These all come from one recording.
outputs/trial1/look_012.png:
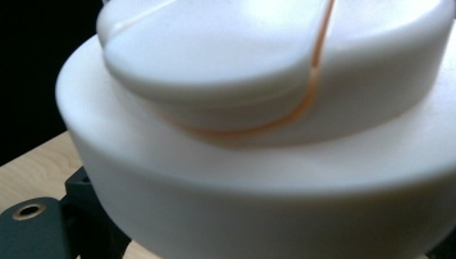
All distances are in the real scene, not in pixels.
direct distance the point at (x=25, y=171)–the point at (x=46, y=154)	1.3 inches
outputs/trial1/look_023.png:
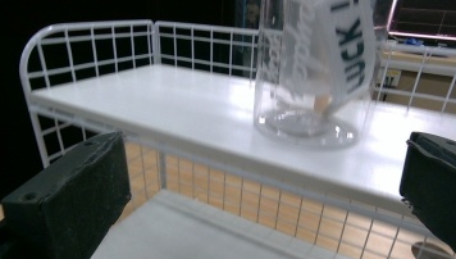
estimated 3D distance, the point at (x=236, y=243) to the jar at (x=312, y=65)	9.7 inches
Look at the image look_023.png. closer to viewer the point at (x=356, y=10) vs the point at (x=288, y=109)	the point at (x=356, y=10)
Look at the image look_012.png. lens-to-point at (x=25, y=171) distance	14.2 inches
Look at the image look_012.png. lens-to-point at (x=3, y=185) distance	13.5 inches
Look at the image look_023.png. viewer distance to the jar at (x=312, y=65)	6.7 inches
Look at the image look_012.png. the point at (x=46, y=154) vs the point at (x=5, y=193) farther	the point at (x=46, y=154)
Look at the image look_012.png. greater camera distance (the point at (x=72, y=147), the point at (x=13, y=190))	the point at (x=72, y=147)
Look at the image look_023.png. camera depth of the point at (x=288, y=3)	6.5 inches
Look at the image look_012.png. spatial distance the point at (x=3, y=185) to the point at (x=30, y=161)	1.7 inches
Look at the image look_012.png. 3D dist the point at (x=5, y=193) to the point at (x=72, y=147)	3.5 inches
